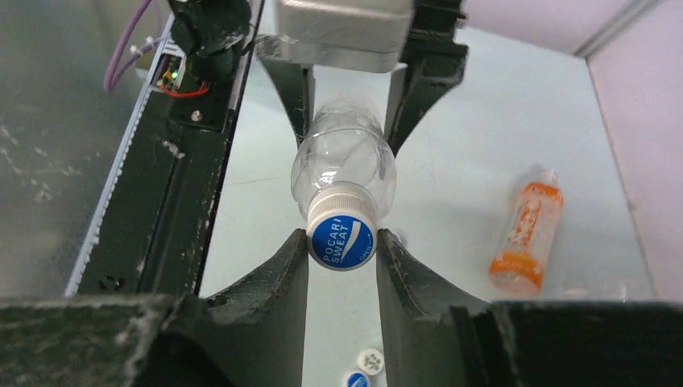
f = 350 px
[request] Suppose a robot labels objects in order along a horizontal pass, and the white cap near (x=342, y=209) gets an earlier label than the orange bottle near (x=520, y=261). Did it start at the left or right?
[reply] left
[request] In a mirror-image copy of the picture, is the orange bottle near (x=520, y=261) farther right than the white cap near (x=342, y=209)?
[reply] no
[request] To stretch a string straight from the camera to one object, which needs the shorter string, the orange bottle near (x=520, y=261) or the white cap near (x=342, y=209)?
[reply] the white cap
